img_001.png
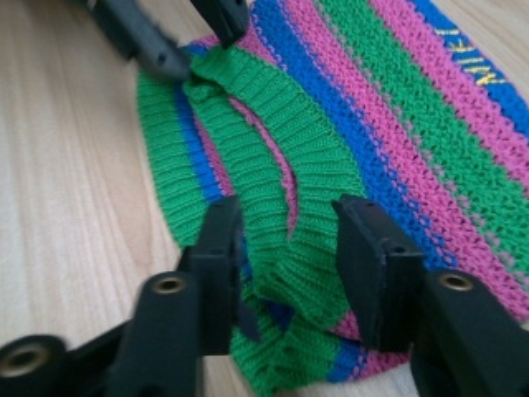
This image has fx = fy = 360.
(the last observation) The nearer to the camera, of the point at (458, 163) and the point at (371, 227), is the point at (371, 227).
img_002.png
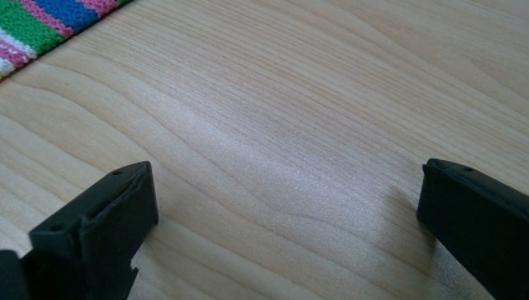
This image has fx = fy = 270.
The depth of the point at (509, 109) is 0.12 m.
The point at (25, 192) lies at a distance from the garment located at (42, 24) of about 0.09 m.
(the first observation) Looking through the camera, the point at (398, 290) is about 0.07 m away.
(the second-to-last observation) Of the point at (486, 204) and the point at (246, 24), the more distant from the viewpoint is the point at (246, 24).
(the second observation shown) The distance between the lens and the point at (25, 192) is 0.10 m.
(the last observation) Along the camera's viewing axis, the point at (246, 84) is 0.12 m out.
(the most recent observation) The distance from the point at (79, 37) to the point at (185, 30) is 0.05 m.
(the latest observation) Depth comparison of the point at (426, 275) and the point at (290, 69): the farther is the point at (290, 69).
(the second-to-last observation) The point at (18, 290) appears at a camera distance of 0.12 m.
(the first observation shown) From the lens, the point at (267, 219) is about 0.11 m away.
